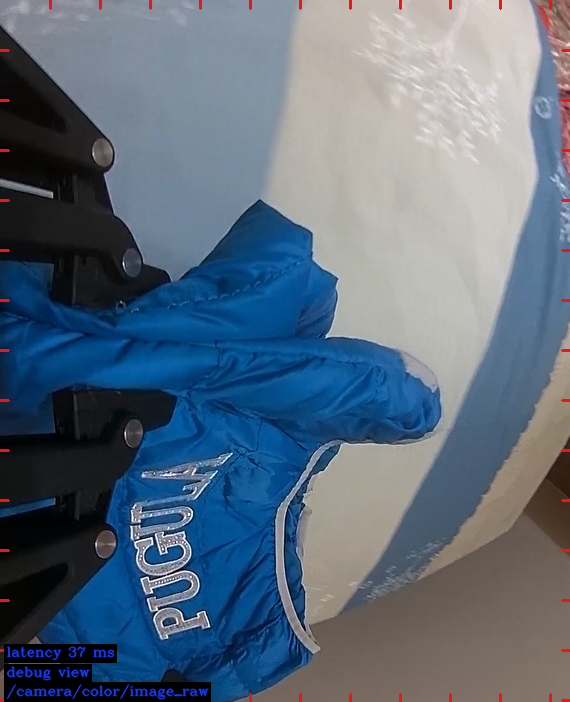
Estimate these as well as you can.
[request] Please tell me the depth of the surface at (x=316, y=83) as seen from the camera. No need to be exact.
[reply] Maybe 23 cm.
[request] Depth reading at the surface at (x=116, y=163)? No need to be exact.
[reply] It's about 21 cm away.
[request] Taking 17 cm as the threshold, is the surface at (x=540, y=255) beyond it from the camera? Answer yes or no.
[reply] Yes
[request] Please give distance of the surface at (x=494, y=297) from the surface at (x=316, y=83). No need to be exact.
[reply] Straight line: 33 cm.
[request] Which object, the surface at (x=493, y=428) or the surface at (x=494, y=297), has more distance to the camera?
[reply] Farther: the surface at (x=493, y=428)
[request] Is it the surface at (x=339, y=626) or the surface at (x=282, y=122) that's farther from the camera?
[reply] It's the surface at (x=339, y=626).
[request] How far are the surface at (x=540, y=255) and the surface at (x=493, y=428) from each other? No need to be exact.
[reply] Close to 31 cm.
